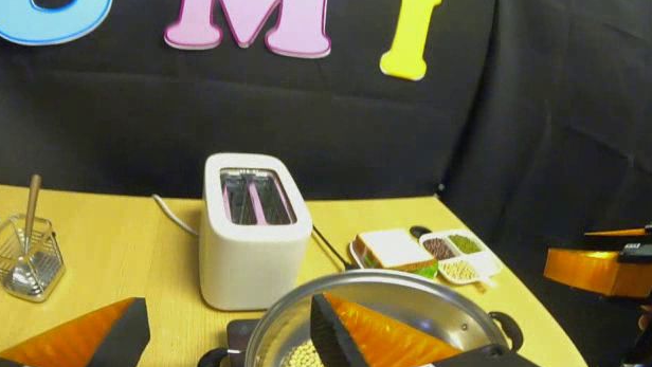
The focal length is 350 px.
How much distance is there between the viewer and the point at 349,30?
70.0cm

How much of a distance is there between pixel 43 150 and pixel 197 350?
58.0cm

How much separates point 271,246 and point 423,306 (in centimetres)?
18.6

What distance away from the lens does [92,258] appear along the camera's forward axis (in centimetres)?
42.4

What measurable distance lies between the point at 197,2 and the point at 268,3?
0.483 ft

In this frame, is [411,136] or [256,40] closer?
[256,40]

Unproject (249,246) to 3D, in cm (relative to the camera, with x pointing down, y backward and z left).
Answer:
(8.0, -35.9, 8.1)

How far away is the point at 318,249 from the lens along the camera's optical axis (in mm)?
588

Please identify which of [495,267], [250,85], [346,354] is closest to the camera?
[346,354]

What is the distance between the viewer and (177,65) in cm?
58.7

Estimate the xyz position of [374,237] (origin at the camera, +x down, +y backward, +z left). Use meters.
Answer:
(0.103, -0.567, -0.085)

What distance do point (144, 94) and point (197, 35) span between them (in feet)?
0.58

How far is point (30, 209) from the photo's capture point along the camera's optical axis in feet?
1.07

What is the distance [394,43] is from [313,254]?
0.59 metres

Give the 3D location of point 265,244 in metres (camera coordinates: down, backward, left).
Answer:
(0.077, -0.363, 0.064)

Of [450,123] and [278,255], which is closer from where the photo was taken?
[278,255]

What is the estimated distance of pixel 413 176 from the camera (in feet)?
3.33

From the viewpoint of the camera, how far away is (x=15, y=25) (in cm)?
37.0

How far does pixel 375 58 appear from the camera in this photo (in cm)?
76.6

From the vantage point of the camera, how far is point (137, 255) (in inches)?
18.24

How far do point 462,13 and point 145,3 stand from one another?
827mm

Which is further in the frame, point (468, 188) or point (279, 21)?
point (468, 188)

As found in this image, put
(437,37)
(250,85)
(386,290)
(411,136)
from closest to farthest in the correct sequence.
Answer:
1. (386,290)
2. (250,85)
3. (437,37)
4. (411,136)
